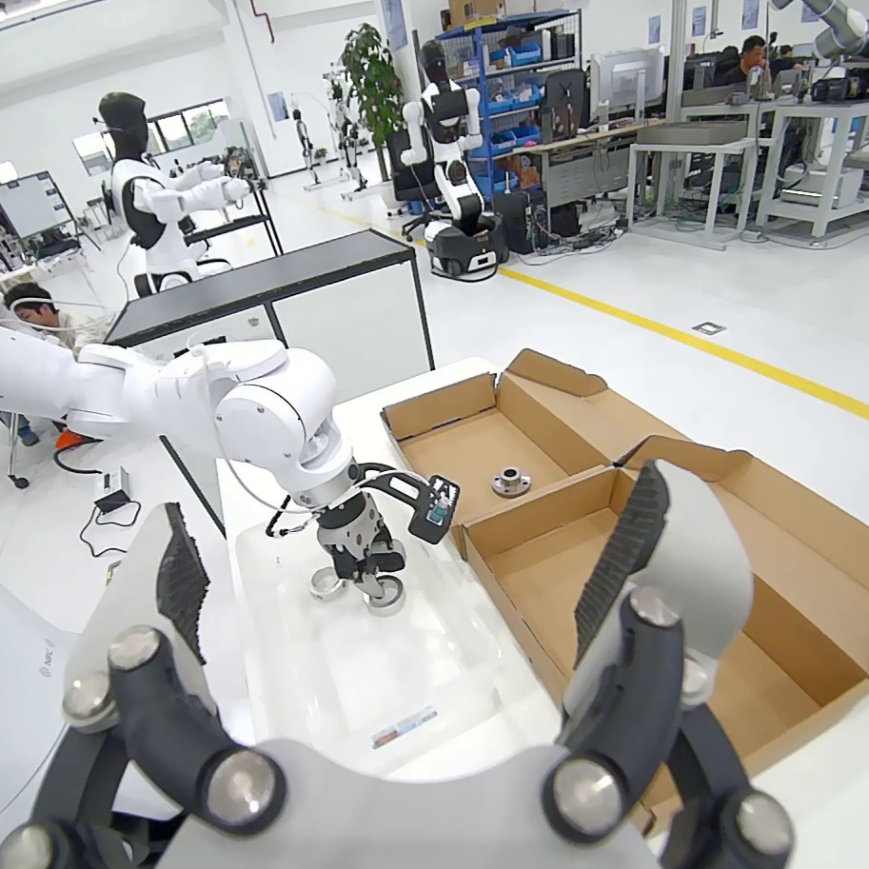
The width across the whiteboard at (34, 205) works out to 0.52 metres.
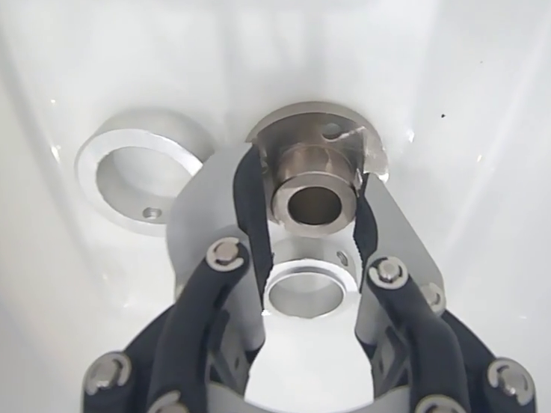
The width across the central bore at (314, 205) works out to 0.02 metres.
